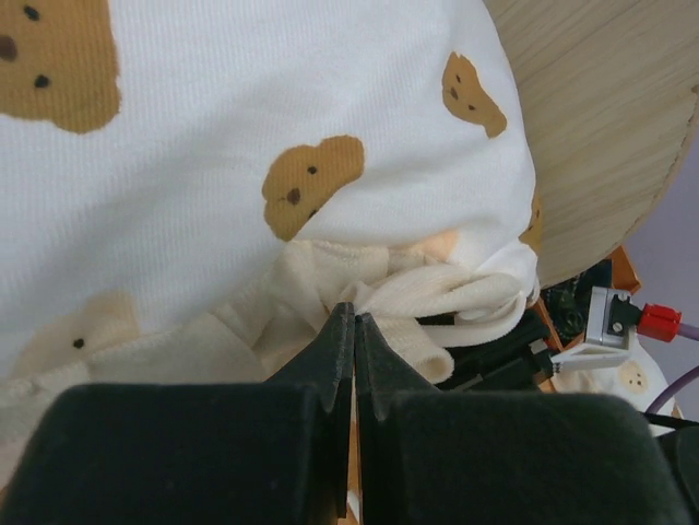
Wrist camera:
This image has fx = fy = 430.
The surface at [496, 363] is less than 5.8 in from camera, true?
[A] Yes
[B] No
[B]
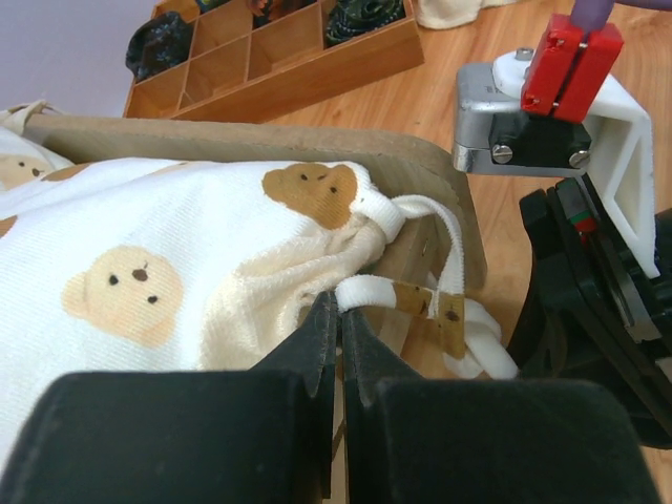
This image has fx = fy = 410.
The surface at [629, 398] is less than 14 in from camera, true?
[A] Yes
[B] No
[A]
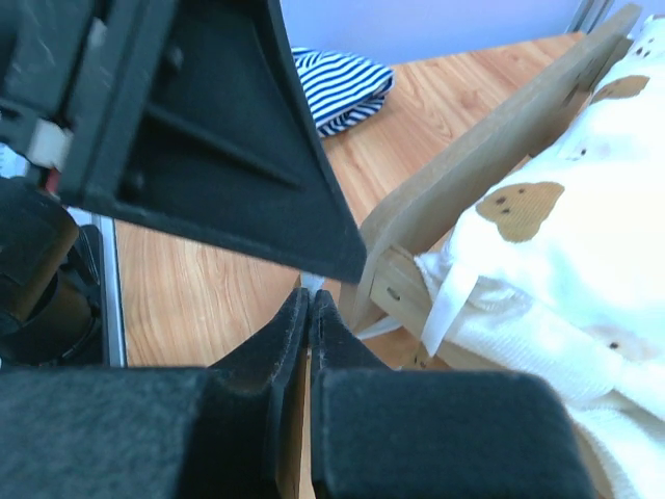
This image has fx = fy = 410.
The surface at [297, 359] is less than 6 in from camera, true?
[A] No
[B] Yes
[B]
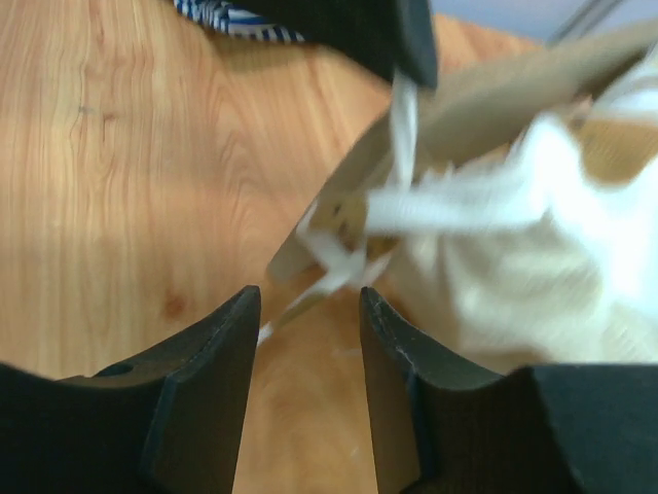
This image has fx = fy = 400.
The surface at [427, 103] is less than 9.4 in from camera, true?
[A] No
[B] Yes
[B]
